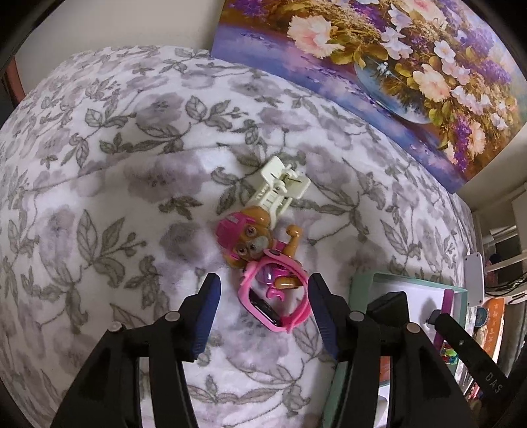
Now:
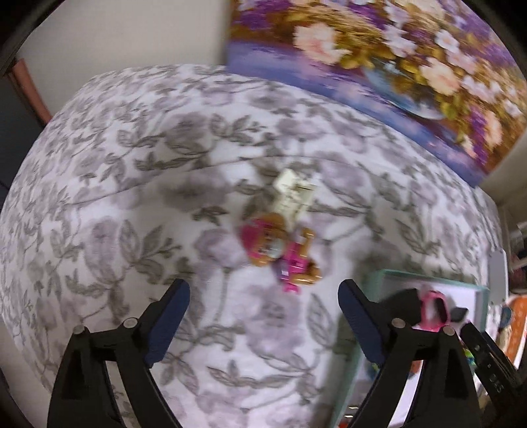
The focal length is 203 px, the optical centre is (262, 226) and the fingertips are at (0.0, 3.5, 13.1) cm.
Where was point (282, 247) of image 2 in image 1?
[263, 246]
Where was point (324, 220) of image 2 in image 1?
[308, 218]
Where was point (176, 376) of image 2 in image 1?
[147, 394]
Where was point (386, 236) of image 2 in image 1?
[371, 237]
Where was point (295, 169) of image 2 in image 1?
[278, 160]
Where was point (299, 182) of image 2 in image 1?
[288, 173]
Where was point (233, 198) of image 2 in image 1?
[207, 188]
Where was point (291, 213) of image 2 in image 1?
[274, 207]
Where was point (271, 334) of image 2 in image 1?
[252, 344]
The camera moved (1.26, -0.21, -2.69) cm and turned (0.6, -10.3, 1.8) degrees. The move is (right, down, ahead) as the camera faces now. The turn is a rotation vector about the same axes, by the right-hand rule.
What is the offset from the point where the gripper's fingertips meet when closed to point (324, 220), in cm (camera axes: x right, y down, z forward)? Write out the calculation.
Match in image 1: (308, 218)
Lens distortion: small
Without the rotation = (308, 218) rotated by (-0.6, 10.3, -1.8) degrees = (348, 218)
Shift in x = 348 - 324 = 24 px
Pixels from centre = 348 - 262 = 86 px
Depth = (focal length * move right - pixels from centre * move ahead) / shift = (203 * 1.26 - 86 * (-2.69)) / 24 = (255.78 - (-231.34)) / 24 = 487.12 / 24 = 20.3 cm
Right of the camera ~ 6.4 cm
Down from the camera ~ -0.6 cm
From the fingertips = (right, down, depth) - fingertips = (6.4, -0.6, 20.3) - (0.0, 3.5, 13.1) = (6.4, -4.1, 7.2) cm
Between the fingers? no
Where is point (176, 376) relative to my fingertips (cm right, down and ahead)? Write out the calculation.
Match in image 1: (147, 394)
Lens distortion: too large to triangulate
Estimated depth ~ 14.7 cm
Right of the camera ~ -8.7 cm
Down from the camera ~ 15.0 cm
From the fingertips = (right, down, depth) - fingertips = (-8.7, 15.0, 14.7) - (0.0, 3.5, 13.1) = (-8.7, 11.5, 1.6) cm
Between the fingers? no
